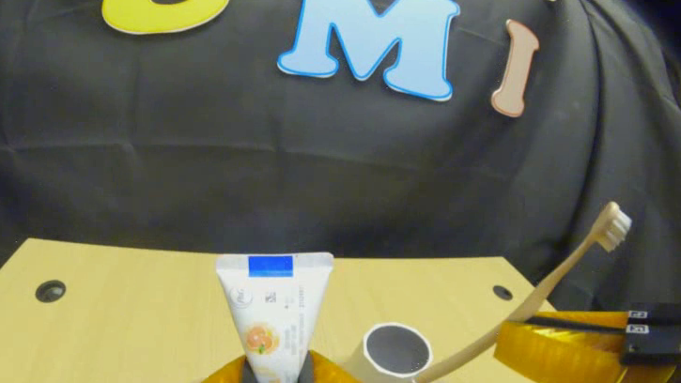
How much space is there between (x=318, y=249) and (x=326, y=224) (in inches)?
3.23

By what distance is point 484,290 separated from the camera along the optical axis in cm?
57.9

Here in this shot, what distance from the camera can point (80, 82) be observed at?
1.414ft

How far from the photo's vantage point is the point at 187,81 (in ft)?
1.71

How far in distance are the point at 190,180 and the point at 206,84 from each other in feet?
0.80

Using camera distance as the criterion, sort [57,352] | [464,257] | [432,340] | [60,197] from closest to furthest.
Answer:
[57,352] < [432,340] < [60,197] < [464,257]

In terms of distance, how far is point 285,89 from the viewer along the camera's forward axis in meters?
0.59

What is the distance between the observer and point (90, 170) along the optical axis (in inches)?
20.20

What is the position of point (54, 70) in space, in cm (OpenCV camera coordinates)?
(-59.7, -35.2, 39.2)

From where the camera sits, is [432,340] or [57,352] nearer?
[57,352]

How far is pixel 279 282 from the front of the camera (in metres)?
0.10

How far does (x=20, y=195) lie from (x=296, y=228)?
0.78 m

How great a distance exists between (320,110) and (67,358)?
68.4cm

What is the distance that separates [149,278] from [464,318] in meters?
0.57

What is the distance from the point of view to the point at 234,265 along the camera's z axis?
10.1 cm

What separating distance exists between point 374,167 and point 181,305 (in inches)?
21.06

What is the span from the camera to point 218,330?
354 mm

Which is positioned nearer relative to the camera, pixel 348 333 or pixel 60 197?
pixel 348 333

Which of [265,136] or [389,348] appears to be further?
[265,136]

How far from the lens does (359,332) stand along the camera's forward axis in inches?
16.48

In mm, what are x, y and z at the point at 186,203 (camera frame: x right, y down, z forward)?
(-348, 25, 620)

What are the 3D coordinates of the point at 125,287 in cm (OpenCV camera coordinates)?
(-34.4, 17.3, 37.2)

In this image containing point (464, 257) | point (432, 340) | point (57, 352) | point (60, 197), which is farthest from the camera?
point (464, 257)
